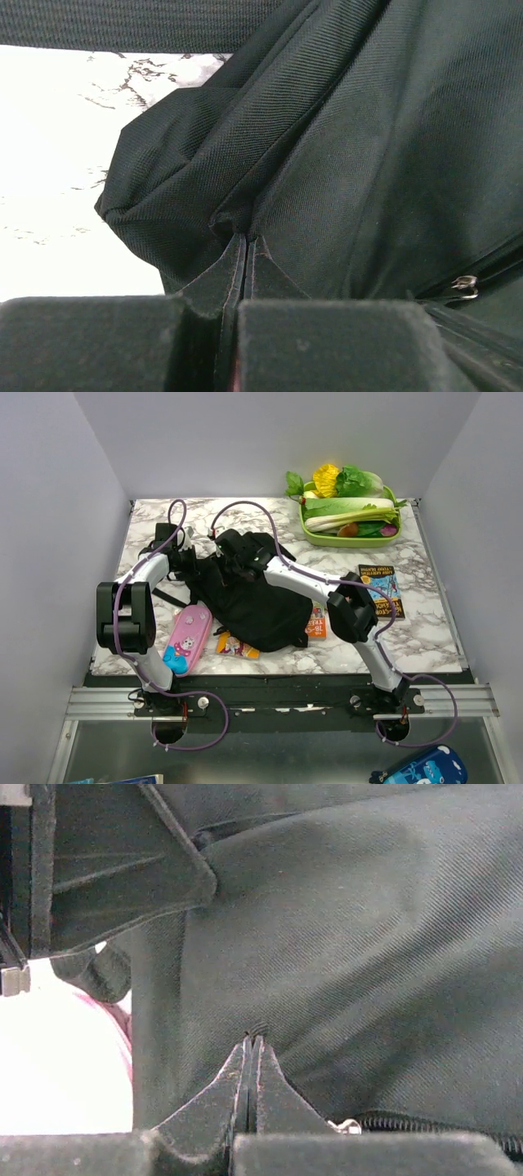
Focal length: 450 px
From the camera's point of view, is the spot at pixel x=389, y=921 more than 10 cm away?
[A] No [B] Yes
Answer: [B]
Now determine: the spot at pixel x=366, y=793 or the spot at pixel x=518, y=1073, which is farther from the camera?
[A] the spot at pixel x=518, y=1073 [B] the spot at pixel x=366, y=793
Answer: [B]
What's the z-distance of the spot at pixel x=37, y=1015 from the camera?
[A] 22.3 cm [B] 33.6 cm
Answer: [A]
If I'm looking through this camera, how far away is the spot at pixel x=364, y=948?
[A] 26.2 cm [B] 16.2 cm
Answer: [B]
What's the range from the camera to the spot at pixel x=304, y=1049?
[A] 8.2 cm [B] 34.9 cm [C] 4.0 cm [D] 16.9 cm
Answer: [D]
